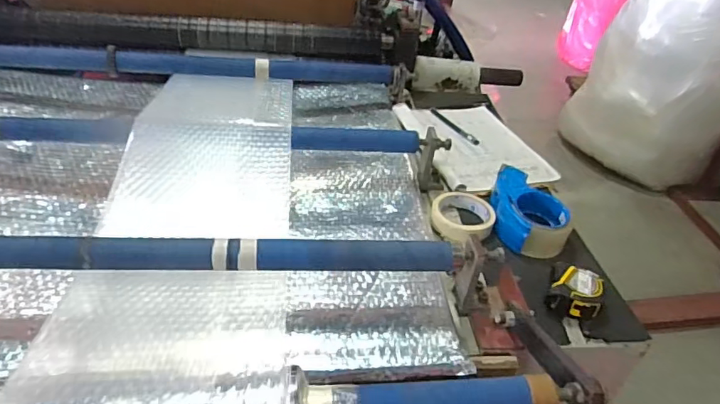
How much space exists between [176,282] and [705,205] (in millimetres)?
2075

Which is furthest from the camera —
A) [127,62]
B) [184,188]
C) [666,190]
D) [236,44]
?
[666,190]

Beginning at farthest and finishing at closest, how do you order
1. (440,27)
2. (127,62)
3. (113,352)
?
(440,27) → (127,62) → (113,352)

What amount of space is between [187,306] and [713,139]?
2.044m

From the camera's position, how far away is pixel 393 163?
35.03 inches

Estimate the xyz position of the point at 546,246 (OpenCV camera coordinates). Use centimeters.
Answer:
(26.8, 6.4, 75.0)

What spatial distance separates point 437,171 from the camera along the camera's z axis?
0.881 m

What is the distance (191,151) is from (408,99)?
1.770 feet

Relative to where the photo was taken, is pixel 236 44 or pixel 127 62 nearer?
pixel 127 62

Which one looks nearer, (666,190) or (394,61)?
(394,61)

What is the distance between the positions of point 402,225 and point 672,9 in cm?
188.5

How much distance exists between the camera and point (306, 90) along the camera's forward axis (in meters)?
1.112

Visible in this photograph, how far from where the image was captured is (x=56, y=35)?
1052 millimetres

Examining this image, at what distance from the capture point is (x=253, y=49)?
1.093 m

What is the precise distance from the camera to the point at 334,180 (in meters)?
0.848

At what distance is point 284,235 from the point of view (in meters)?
0.642

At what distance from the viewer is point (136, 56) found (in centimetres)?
96.4

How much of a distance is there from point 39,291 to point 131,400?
290mm

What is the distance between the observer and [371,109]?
1041 mm

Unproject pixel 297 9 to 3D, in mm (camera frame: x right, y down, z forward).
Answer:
(-146, -450, 1203)

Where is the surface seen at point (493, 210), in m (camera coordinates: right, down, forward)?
(0.204, 0.012, 0.796)

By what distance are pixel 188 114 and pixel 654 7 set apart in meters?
2.019

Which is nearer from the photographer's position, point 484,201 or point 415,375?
point 415,375
